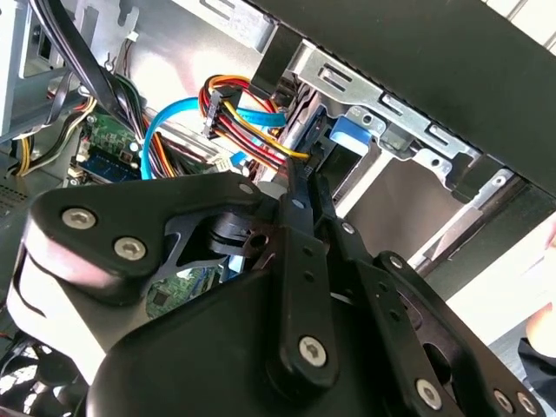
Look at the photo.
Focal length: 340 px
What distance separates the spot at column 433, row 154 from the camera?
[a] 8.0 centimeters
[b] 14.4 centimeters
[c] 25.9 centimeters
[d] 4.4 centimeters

b

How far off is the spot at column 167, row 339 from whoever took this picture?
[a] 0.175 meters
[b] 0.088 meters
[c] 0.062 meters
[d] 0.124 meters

c

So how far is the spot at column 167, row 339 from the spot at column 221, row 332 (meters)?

0.011 meters

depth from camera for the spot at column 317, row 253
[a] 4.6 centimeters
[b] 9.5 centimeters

b

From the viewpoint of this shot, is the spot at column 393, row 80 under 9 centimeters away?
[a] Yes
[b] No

b

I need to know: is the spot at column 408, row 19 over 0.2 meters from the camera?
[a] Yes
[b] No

b

